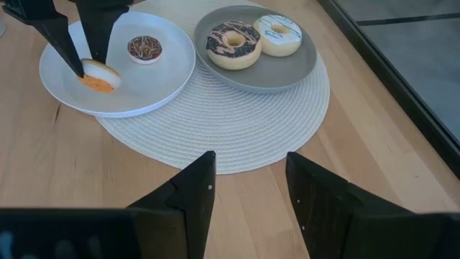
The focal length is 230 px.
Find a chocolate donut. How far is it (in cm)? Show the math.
Position in the image: (144, 45)
Edge pixels: (128, 49), (162, 49)
Size in pixels = 162 - 128 = 34 px
Real size: about 4.6 cm
Depth = focal length * real size / size in pixels = 230 * 4.6 / 34 = 31.1 cm
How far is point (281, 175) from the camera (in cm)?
27.6
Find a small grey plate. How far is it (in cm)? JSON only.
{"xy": [274, 75], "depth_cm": 35.0}
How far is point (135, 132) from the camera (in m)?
0.283
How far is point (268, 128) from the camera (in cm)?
30.9
